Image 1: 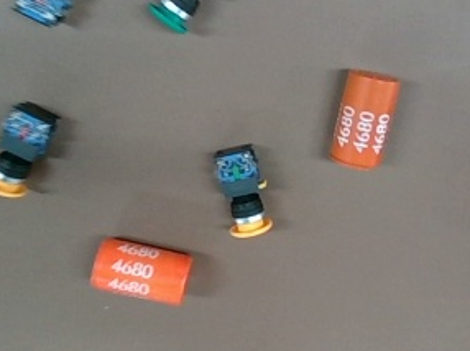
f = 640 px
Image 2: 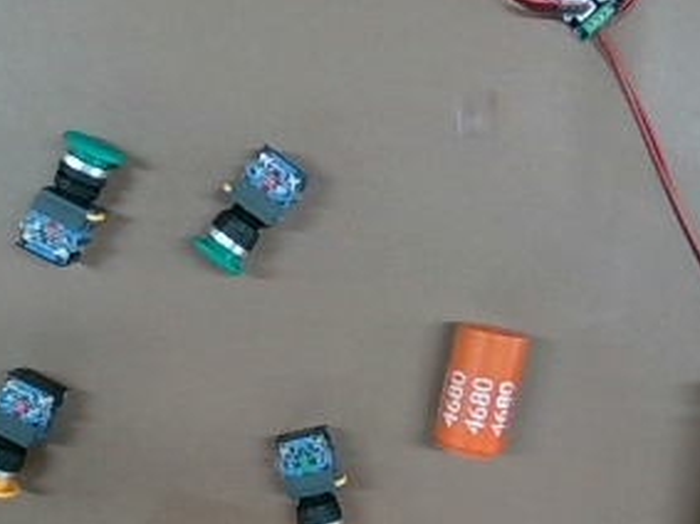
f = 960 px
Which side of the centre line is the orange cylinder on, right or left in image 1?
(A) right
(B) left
(A) right
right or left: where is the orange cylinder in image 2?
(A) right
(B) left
(A) right
